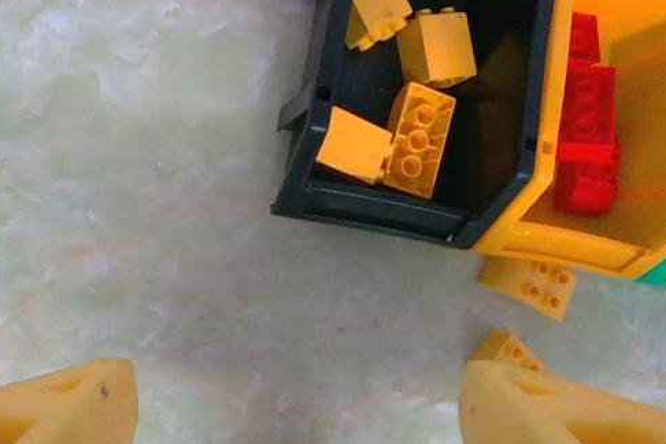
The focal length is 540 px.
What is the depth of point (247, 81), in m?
0.319
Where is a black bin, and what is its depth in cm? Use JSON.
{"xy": [326, 117], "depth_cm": 24.7}
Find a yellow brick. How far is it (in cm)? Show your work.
Pixel: (529, 284)
Edge pixels: (483, 260), (570, 298)
Span in the image = √((570 − 483)² + (298 − 260)²) = 95 px
Actual span ≈ 5.9 cm
Distance from the camera = focal length × actual span ÷ span in the image = 540 × 5.9 ÷ 95 = 33.5 cm
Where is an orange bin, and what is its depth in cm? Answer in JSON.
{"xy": [648, 21], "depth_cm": 34.8}
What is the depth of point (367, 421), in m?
0.324
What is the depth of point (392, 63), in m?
0.340
